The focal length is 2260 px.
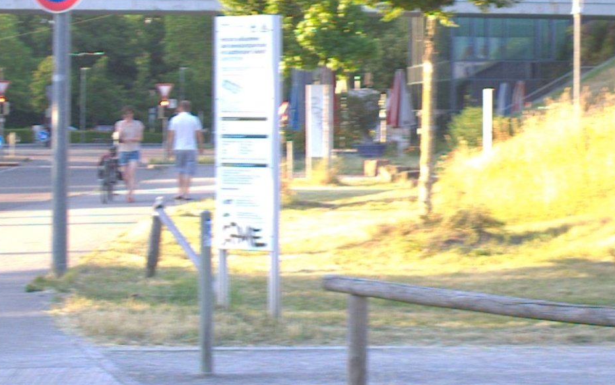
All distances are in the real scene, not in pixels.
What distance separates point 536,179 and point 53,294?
12663 mm

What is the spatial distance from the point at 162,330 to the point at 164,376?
1735 millimetres

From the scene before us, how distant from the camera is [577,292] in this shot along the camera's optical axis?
1915cm

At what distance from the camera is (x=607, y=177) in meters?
28.7

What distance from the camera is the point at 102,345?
48.1 feet

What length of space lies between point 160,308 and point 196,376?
12.2ft

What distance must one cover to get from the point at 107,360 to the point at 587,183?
13547 millimetres

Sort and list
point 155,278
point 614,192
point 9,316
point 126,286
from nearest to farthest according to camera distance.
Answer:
point 9,316 < point 126,286 < point 155,278 < point 614,192

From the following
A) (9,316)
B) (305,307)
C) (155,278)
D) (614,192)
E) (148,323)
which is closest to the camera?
(148,323)

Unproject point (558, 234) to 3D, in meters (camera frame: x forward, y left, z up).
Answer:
(25.13, -2.79, -0.47)

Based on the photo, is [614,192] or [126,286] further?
[614,192]

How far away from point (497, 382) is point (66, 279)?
27.9 feet

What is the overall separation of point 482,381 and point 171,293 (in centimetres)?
623

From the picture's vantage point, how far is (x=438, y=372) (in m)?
13.7

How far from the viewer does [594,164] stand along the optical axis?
30.1 metres

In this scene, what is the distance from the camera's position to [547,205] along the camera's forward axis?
27.6 m

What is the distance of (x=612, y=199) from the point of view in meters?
26.4

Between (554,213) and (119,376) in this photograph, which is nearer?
(119,376)

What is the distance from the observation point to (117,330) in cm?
1495

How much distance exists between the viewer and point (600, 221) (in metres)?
25.9

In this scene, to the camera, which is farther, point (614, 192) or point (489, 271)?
point (614, 192)

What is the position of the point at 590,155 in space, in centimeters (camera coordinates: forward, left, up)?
(3012, -378, 49)

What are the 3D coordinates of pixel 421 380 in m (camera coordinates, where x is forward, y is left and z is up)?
(13.19, -0.66, -1.08)
